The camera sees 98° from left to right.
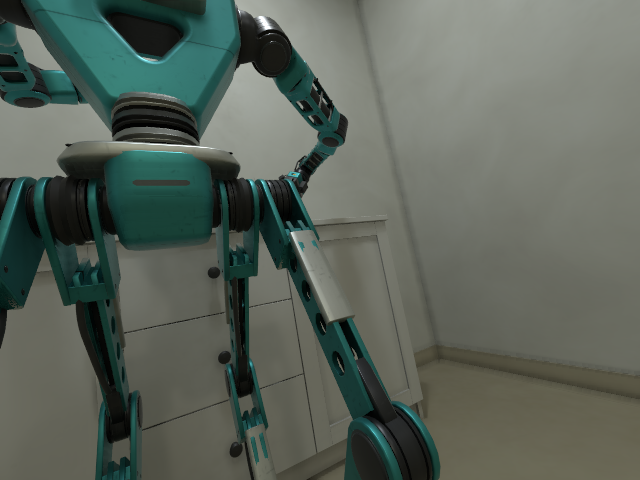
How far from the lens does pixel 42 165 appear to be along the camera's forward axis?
3.366 ft

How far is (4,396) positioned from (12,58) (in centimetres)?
69.1

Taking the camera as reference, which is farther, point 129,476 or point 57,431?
point 57,431

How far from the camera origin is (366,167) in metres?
1.73

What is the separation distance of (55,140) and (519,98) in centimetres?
186.9

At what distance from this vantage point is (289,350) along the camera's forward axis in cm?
87.1

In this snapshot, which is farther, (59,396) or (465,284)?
(465,284)

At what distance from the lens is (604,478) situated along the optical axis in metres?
0.67

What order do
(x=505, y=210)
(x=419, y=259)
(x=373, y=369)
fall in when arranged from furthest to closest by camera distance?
(x=419, y=259) → (x=505, y=210) → (x=373, y=369)

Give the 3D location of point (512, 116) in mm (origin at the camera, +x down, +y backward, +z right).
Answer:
(-535, -1203, 835)

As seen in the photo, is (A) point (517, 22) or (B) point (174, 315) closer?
(B) point (174, 315)

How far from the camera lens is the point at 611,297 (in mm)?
981

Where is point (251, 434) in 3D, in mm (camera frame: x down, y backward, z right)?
(346, -493, -122)

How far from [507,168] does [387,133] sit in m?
0.84

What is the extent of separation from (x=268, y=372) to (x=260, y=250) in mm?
370

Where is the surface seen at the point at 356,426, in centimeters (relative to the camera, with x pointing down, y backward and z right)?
(17.8, -26.6, 3.5)

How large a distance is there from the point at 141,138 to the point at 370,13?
218.3 centimetres

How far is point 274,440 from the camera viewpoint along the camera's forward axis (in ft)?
2.62

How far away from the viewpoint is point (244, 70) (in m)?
1.49

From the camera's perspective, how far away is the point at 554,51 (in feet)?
3.47

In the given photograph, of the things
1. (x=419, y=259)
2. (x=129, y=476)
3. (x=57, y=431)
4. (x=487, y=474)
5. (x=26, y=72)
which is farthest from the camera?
(x=419, y=259)

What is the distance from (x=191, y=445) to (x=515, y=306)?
1.36 meters

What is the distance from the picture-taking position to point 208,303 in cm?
79.6
